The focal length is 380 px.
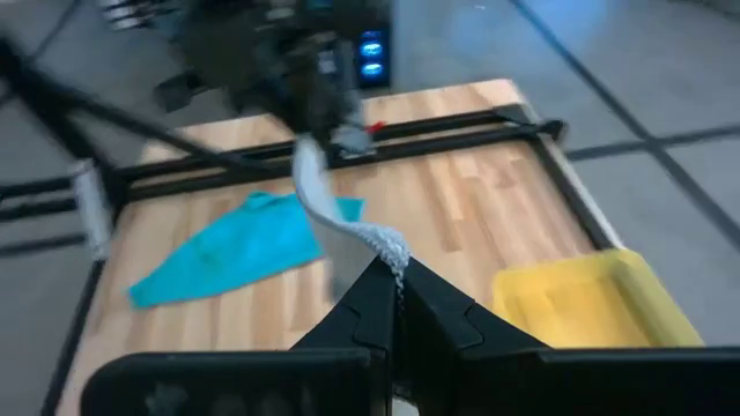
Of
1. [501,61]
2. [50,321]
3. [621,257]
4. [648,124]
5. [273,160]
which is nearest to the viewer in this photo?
[621,257]

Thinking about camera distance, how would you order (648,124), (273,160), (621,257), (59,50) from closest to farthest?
(621,257)
(273,160)
(648,124)
(59,50)

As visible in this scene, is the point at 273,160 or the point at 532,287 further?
the point at 273,160

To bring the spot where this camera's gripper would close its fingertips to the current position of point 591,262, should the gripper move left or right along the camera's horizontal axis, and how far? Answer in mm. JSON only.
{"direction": "right", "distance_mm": 268}

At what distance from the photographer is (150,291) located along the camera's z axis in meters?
0.53

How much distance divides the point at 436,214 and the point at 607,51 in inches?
95.92

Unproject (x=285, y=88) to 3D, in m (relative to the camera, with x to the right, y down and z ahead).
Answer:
(-0.063, -0.089, 0.285)

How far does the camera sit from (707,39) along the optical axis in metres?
2.34

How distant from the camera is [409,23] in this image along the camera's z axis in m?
2.69

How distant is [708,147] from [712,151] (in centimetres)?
3.5

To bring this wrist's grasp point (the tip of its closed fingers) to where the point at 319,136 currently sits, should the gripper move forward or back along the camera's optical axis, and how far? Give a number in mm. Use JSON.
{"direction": "forward", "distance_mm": 210}

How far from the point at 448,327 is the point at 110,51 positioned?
3.25 meters

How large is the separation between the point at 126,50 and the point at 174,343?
9.139 ft

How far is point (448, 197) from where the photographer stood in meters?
0.61

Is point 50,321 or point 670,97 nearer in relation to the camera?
point 50,321

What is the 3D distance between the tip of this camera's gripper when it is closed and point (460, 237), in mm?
473

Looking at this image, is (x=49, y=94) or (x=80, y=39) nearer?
(x=49, y=94)

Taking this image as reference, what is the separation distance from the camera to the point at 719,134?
1831 millimetres

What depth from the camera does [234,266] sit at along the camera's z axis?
0.55 metres

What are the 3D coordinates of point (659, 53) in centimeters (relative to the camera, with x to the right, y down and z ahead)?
(179.3, -93.7, 228.9)

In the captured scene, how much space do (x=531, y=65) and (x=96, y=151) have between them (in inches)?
92.83

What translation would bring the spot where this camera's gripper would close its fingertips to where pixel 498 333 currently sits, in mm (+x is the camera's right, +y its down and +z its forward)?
(11, 3, -46)

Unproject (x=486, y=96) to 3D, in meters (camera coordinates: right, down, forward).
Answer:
(0.241, -0.224, 0.766)

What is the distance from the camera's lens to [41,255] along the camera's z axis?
159.2 cm

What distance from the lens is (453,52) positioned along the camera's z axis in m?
2.43

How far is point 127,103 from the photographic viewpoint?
2.15m

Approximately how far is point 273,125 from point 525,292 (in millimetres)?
549
